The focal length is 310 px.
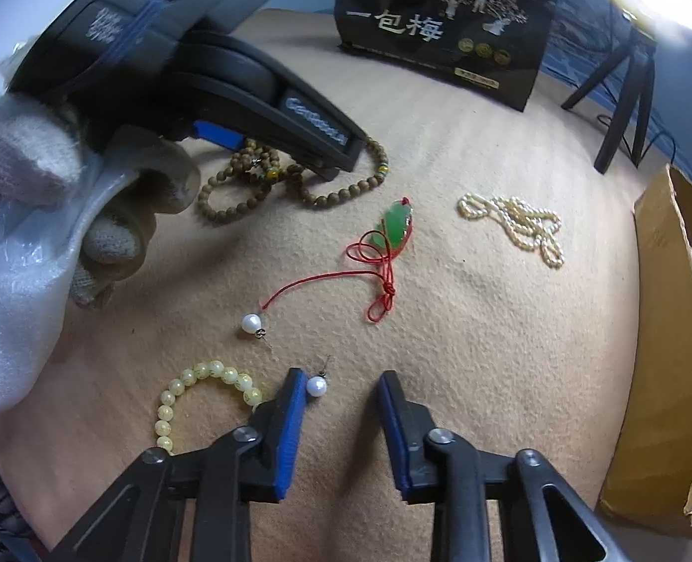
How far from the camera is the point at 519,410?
0.374 ft

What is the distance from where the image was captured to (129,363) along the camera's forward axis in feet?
0.41

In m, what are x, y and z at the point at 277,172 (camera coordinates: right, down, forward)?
(-0.041, -0.065, 0.171)

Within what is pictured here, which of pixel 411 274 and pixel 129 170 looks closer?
pixel 129 170

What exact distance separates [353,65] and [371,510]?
0.37m

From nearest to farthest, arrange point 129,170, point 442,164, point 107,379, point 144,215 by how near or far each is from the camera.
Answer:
point 129,170 → point 144,215 → point 107,379 → point 442,164

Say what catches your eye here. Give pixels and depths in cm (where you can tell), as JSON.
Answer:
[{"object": "white pearl earring", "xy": [316, 385], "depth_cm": 11.7}, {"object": "yellow bead bracelet", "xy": [196, 389]}, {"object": "cardboard box", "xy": [674, 349]}, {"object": "small white pearl strand", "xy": [515, 223]}]

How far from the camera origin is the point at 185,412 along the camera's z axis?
117 mm

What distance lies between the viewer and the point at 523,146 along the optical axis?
209 millimetres

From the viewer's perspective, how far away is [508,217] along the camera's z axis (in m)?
0.17

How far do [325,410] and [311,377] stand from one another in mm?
15

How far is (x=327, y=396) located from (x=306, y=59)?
0.35 meters

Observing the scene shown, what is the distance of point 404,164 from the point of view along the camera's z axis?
0.19 meters

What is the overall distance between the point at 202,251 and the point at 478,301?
5.81 inches

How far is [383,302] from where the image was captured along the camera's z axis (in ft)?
0.45

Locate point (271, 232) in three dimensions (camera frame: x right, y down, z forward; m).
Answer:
(-0.040, -0.027, 0.161)

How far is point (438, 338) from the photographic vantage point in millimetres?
132

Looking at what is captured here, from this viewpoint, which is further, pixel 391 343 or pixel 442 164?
pixel 442 164
